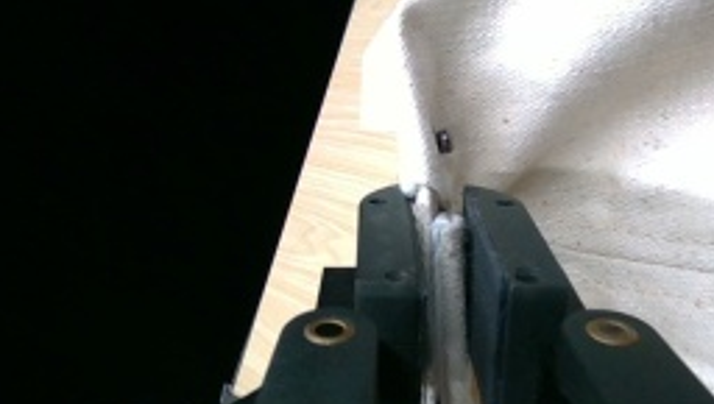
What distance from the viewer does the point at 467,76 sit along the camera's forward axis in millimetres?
150

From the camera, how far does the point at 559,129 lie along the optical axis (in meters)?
0.164

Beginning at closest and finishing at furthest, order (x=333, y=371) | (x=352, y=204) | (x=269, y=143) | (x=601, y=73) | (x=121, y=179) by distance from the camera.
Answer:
1. (x=333, y=371)
2. (x=601, y=73)
3. (x=352, y=204)
4. (x=121, y=179)
5. (x=269, y=143)

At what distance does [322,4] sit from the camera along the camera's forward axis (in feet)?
4.834

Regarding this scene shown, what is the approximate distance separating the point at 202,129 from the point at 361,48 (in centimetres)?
75.2

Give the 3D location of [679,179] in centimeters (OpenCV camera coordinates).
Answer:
(9.3, -0.6, 17.0)

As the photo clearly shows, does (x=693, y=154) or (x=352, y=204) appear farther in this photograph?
(x=352, y=204)

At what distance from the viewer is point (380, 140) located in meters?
0.539

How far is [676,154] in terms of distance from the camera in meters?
0.169

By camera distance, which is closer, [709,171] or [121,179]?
[709,171]

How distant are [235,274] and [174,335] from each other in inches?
7.13

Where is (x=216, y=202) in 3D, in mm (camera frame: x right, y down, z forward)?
(-299, 0, 1308)

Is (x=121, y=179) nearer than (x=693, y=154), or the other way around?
(x=693, y=154)

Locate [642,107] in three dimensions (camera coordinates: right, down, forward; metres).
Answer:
(0.079, -0.026, 0.164)

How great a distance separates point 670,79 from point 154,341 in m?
1.220

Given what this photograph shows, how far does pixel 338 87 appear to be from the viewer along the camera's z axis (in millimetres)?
604

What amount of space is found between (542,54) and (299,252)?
45.5cm

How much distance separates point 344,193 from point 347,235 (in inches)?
1.61

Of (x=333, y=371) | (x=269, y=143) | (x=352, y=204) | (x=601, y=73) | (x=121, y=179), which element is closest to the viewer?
(x=333, y=371)

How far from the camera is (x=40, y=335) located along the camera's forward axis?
1089 mm

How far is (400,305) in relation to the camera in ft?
0.257

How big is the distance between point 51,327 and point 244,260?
1.329ft

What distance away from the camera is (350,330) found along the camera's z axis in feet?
0.237
